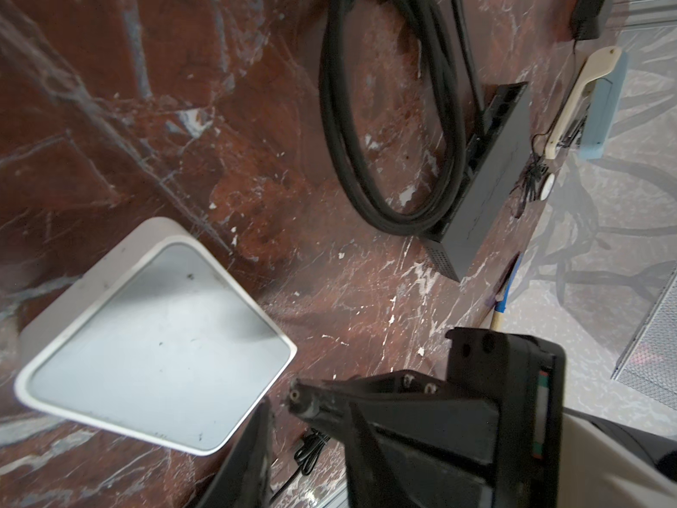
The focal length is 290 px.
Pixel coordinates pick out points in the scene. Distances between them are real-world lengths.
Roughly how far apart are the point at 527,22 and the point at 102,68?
1.179 feet

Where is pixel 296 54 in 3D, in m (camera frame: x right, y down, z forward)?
(-0.020, -0.085, 0.131)

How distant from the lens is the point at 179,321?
0.108 meters

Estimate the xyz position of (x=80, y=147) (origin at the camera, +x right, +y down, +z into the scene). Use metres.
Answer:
(-0.084, -0.033, 0.086)

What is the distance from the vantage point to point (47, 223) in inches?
3.36

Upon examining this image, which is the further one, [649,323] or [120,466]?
[649,323]

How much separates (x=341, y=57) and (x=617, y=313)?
790 mm

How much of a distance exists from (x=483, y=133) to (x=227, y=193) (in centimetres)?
23.7

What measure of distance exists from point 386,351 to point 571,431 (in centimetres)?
21.2

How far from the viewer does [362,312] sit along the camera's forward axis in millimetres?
255

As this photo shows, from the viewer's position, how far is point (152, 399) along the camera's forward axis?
11.0 centimetres

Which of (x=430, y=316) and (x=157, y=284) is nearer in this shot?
(x=157, y=284)

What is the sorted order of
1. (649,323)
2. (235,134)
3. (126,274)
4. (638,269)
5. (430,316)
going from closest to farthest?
(126,274), (235,134), (430,316), (649,323), (638,269)

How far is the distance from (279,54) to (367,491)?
0.482ft

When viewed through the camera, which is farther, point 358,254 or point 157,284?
point 358,254

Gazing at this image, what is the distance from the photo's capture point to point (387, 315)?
292 millimetres

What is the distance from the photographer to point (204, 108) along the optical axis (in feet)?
0.360

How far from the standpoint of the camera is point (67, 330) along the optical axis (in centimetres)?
8.1

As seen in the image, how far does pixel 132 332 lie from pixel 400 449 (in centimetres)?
10.7

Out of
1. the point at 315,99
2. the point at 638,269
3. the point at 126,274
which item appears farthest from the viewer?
the point at 638,269

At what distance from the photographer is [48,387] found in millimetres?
82

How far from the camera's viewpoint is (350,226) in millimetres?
203

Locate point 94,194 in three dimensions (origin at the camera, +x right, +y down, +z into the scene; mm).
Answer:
(-85, -19, 92)
